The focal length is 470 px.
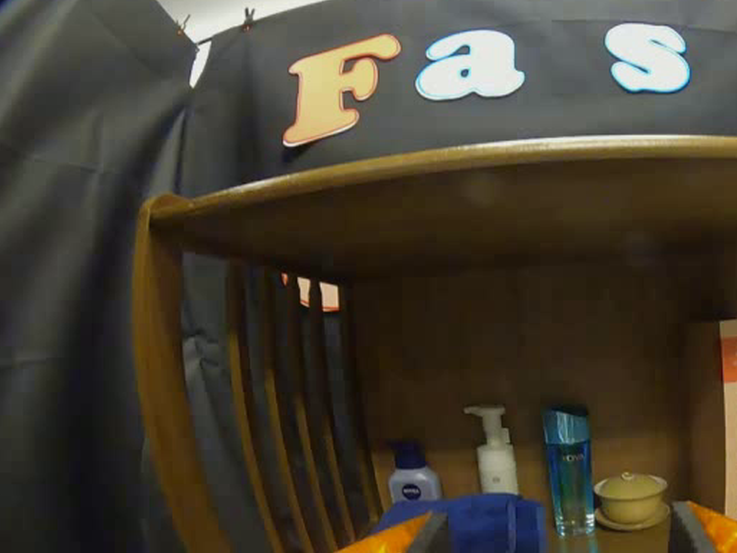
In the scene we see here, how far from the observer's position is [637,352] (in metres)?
0.483

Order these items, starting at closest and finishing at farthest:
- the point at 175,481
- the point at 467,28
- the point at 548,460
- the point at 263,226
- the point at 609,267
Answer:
the point at 175,481 → the point at 263,226 → the point at 548,460 → the point at 609,267 → the point at 467,28

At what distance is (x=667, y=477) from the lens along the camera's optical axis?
0.435 meters

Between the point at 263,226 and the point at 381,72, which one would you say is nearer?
the point at 263,226

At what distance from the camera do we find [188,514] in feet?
0.876

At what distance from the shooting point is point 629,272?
505 millimetres

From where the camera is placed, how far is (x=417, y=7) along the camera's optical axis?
0.969 meters

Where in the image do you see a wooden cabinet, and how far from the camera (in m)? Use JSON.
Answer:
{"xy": [540, 183], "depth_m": 0.257}

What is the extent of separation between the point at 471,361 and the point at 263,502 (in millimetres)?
317

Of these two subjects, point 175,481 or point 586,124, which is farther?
point 586,124

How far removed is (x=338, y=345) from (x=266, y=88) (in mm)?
823

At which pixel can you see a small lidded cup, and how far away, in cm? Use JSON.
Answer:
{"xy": [631, 499], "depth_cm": 37.5}

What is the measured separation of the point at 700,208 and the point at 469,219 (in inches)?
7.07

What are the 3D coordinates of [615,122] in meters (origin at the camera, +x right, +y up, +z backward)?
(0.431, 0.350, -0.757)

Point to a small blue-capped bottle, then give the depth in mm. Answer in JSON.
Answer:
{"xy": [411, 476], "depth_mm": 504}

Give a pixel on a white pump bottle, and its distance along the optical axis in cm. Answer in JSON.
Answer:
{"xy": [493, 456], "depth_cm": 47.8}

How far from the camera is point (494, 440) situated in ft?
1.596

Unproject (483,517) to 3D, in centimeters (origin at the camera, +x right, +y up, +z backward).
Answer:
(8.7, -24.8, -36.3)

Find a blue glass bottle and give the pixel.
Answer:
(569, 468)

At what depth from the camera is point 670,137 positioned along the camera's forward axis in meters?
0.205

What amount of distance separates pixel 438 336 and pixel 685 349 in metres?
0.302

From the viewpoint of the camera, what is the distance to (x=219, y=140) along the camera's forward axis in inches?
42.29
